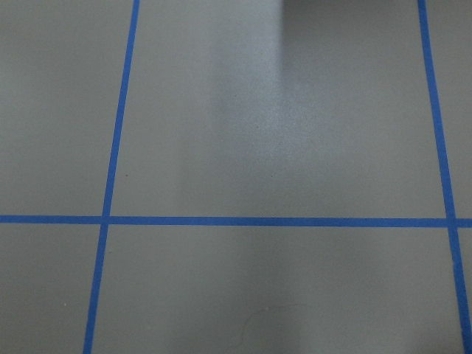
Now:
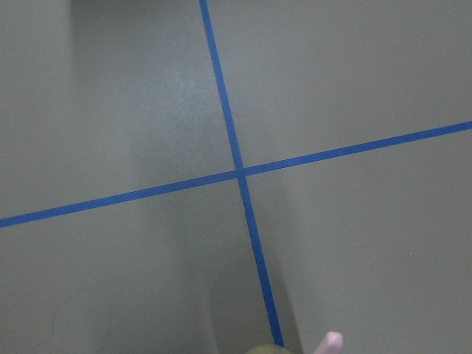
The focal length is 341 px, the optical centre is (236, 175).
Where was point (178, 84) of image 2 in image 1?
[389, 112]
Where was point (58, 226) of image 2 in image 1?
[254, 236]
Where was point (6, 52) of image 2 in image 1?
[216, 51]
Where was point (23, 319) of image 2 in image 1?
[214, 321]
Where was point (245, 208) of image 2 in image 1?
[454, 263]
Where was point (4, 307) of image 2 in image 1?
[197, 304]
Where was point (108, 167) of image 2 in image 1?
[308, 187]
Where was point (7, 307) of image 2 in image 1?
[199, 305]
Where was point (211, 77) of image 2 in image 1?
[427, 110]
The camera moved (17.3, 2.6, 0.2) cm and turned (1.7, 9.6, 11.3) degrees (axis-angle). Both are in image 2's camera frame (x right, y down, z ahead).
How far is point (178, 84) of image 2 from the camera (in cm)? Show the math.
In image 1: (389, 112)
Lens distortion: small
With the camera's turn undone = (389, 112) rotated by (-1.7, -9.6, -11.3) degrees = (311, 104)
Disparity in x = 311 - 178 = 133 px
Pixels from centre = 311 - 236 = 75 px
Depth = (focal length * move right - pixels from centre * move ahead) / disparity = (341 * 17.3 - 75 * 0.2) / 133 = (5899.3 - 15) / 133 = 5884.3 / 133 = 44.2 cm
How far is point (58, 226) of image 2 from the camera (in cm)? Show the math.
In image 1: (254, 236)
Lens distortion: small
With the camera's turn undone = (254, 236) rotated by (-1.7, -9.6, -11.3) degrees = (210, 248)
Disparity in x = 210 - 58 = 152 px
Pixels from centre = 210 - 236 = -26 px
Depth = (focal length * move right - pixels from centre * move ahead) / disparity = (341 * 17.3 - (-26) * 0.2) / 152 = (5899.3 - (-5.2)) / 152 = 5904.5 / 152 = 38.8 cm
